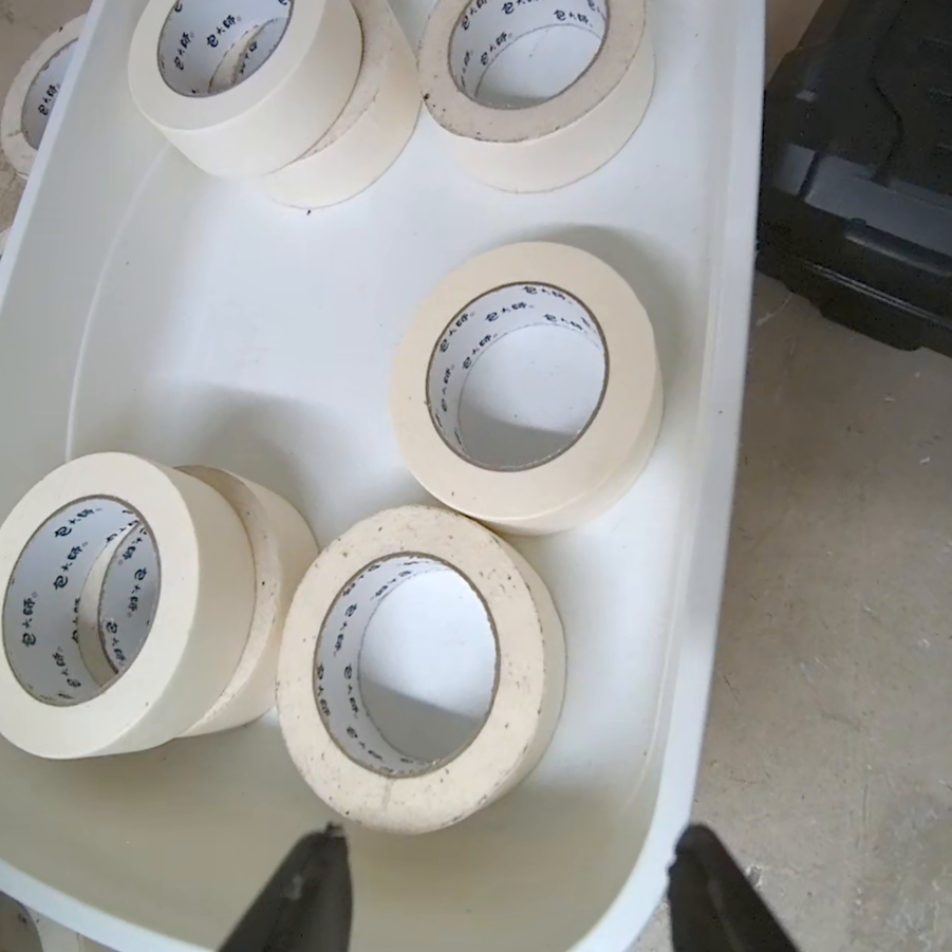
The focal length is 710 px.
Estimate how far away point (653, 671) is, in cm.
27.9
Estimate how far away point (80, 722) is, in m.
0.28
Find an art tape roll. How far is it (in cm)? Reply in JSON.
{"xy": [536, 45], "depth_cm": 38.5}
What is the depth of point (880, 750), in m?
0.26
